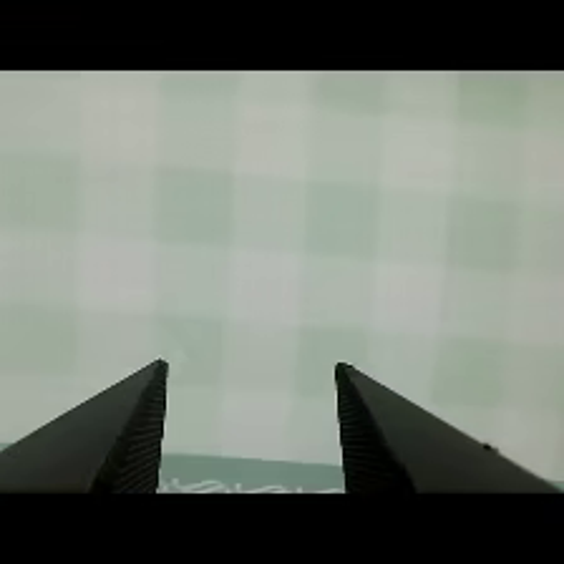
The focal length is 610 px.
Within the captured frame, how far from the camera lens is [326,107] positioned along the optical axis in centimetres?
31.7

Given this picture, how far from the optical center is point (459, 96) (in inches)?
12.63

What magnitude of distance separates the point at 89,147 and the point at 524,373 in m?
0.266

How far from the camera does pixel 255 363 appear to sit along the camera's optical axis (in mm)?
327

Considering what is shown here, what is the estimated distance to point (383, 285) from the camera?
327mm

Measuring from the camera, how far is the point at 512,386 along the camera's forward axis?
339mm

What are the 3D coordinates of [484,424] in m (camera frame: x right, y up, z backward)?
(0.125, -0.075, -0.340)

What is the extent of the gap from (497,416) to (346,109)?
18.9 cm

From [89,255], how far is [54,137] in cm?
6.3

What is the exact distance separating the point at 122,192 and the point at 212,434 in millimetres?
138

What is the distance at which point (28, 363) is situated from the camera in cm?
31.7

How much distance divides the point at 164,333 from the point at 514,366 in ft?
0.637

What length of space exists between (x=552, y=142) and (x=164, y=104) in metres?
0.208

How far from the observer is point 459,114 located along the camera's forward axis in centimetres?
32.2

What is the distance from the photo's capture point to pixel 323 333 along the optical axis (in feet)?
1.075

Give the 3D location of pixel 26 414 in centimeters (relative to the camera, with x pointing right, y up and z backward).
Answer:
(-12.5, -6.5, -32.0)

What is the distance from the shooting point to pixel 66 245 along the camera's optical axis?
1.029ft

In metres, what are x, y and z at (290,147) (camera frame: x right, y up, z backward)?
(0.015, 0.076, -0.317)
